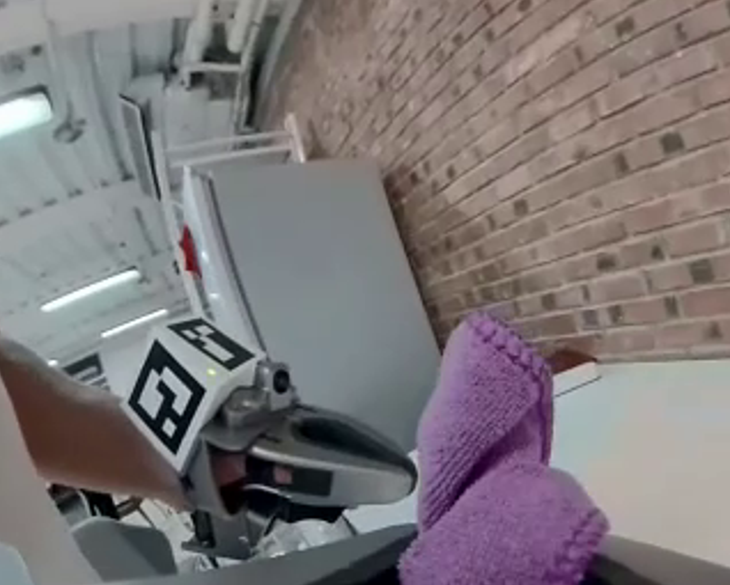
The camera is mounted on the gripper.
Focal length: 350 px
Looking through the camera, the point at (538,276) is about 78.0 centimetres away.
The z-distance from the camera to the cloth seen at (490,551) is 5.4 centimetres.
The depth of the point at (180,216) is 146.3 centimetres.
The direct distance between the point at (588,324) and the cloth seen at (490,551) works out to 78.5 centimetres.
Measured from the camera, the farther of the point at (634,184) and the point at (572,134) is the point at (572,134).
